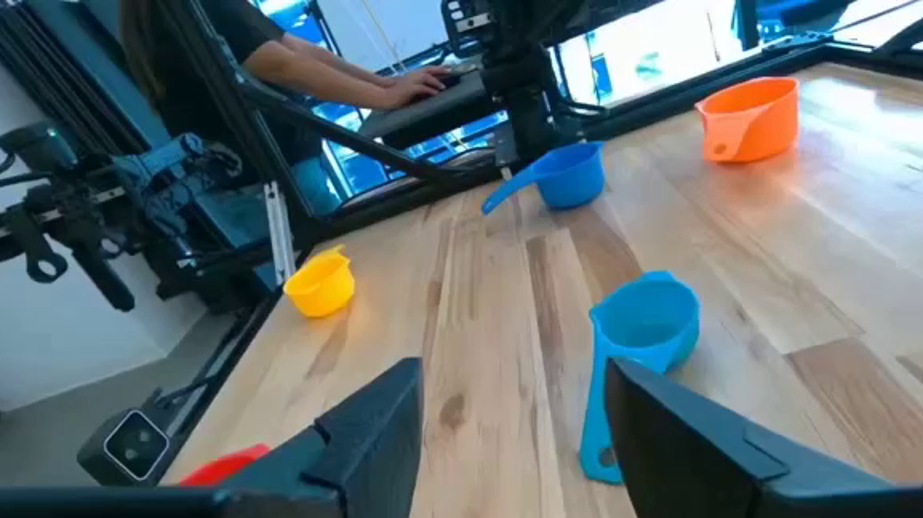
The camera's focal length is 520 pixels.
> Camera view: the teal cup at (643,326) left or right of the gripper? Tell me briefly.
Going by the photo, right.
> Moving forward 30 cm along where it's aimed, does the hand stay short of the teal cup at (643,326)?
No
